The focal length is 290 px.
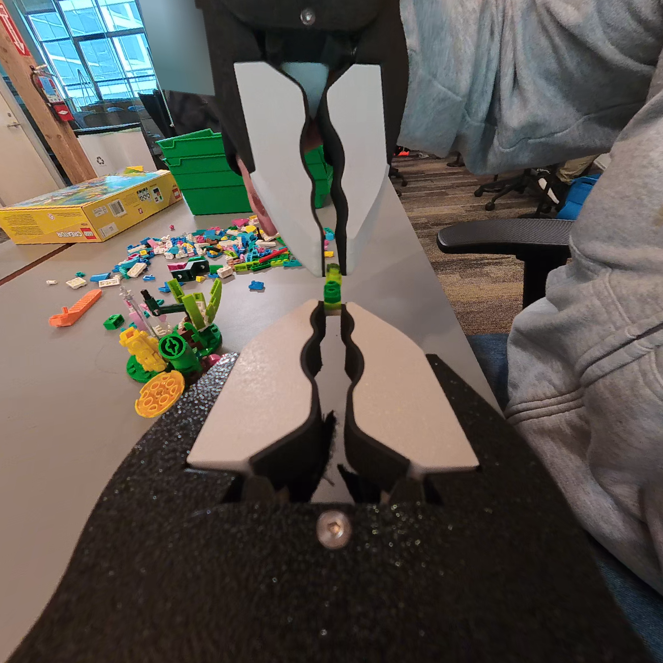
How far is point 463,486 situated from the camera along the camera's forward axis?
0.060 meters

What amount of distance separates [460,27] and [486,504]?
1.083 ft

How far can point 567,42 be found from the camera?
22.5 centimetres

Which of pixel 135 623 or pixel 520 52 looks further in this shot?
pixel 520 52

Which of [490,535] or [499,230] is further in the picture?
[499,230]

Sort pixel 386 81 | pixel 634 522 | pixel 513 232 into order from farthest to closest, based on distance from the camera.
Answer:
pixel 513 232, pixel 634 522, pixel 386 81

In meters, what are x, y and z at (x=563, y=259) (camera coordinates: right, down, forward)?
(0.331, -0.105, 0.412)

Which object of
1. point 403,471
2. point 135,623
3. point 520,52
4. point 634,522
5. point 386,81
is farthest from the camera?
point 520,52

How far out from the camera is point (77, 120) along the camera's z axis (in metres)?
4.134

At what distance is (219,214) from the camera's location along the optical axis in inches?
22.36

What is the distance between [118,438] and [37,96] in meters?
3.888

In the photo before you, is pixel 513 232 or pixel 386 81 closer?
pixel 386 81

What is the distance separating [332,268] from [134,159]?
15.754ft

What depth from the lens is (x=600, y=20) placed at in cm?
20.8

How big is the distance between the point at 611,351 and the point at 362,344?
16.3 centimetres

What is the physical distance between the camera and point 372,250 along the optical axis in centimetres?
38.8

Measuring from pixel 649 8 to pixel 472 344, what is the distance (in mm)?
321

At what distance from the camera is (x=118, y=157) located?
3.554m

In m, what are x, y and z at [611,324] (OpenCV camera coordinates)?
(0.159, -0.005, 0.165)

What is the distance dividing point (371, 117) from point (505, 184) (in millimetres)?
3259

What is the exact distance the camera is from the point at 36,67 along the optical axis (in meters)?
2.428

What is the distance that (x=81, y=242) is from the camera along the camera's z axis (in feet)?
1.682

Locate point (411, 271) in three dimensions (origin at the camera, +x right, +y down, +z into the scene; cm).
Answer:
(9.3, -7.1, 33.6)
